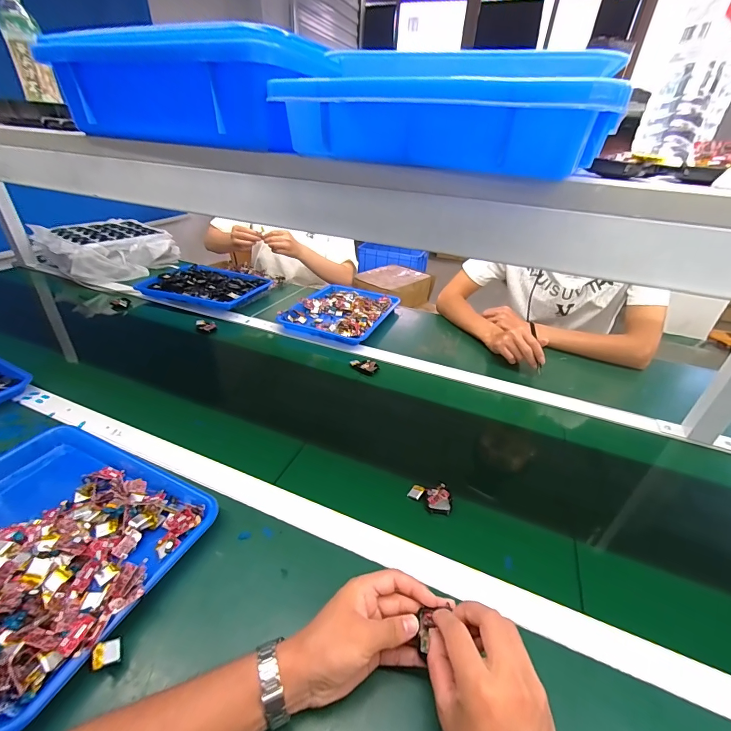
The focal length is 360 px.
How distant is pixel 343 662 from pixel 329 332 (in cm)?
66.3

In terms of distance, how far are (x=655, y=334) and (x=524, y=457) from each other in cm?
50.6

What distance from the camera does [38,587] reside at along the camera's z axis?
35.7 cm

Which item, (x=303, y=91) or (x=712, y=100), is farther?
(x=712, y=100)

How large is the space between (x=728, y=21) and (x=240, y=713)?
0.719 m

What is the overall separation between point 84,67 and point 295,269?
0.952 meters

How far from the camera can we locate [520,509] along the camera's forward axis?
1222 mm

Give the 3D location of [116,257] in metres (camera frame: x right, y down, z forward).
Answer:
(-0.763, -0.333, 1.096)

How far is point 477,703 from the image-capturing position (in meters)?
0.241

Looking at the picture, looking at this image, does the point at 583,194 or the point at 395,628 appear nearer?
the point at 583,194

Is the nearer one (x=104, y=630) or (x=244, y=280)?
(x=104, y=630)

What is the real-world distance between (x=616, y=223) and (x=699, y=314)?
93.50 inches

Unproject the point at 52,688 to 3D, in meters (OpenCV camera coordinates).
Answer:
(-0.265, 0.273, 0.301)

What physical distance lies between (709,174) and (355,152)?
0.235 metres

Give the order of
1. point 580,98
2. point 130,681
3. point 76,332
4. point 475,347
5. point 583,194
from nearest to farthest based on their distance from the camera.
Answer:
point 580,98, point 583,194, point 130,681, point 475,347, point 76,332

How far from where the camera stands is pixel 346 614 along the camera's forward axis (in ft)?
1.039

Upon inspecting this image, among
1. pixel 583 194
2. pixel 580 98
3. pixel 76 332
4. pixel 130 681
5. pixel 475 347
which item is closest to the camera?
pixel 580 98

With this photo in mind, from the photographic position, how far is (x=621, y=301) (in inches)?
34.52

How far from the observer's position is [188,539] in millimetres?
412

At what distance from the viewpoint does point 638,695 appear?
0.338 meters

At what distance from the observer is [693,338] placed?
2029 mm

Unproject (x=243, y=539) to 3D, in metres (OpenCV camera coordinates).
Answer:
(-0.151, 0.215, 0.441)

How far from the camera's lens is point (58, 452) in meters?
0.535
